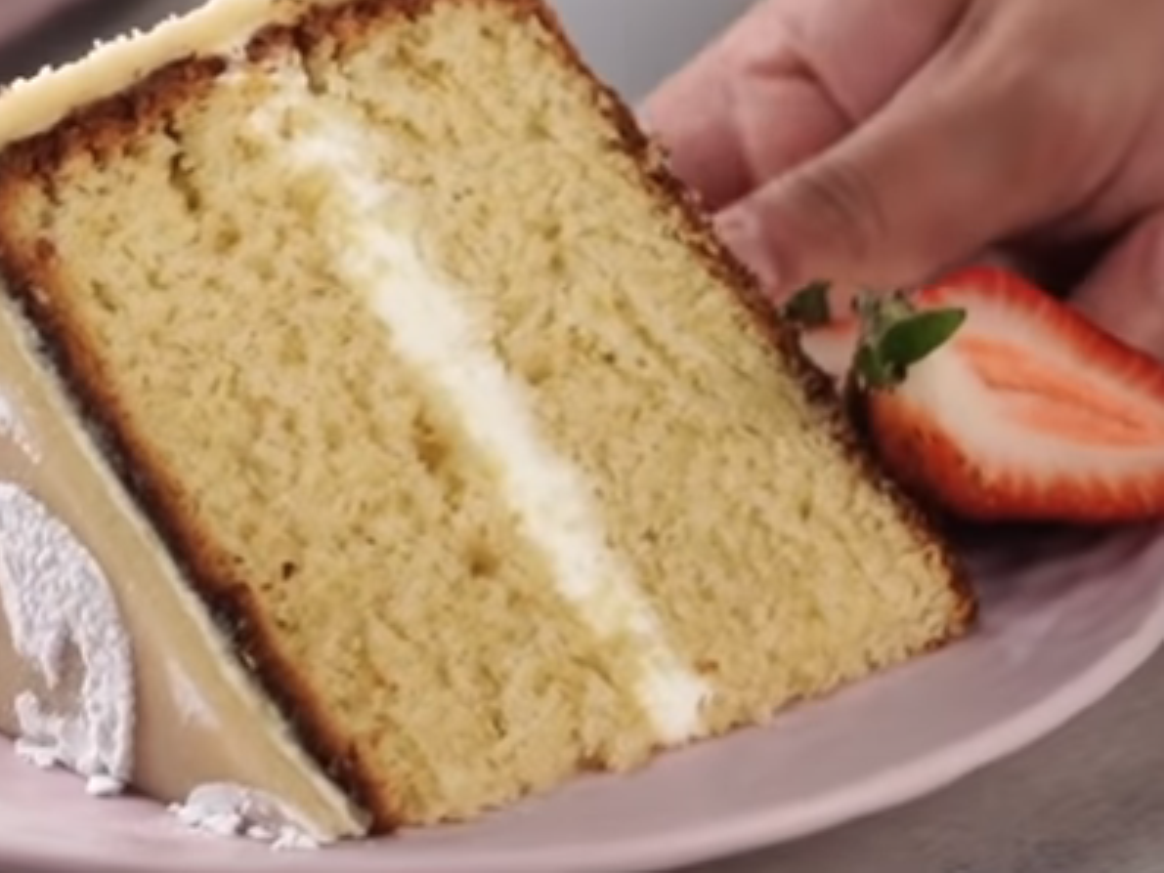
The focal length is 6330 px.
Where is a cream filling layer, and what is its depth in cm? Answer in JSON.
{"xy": [482, 396], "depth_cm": 70.7}
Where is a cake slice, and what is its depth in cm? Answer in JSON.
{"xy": [344, 417], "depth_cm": 69.8}
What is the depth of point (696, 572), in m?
0.708
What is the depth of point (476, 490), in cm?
70.2
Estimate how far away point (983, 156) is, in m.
0.780
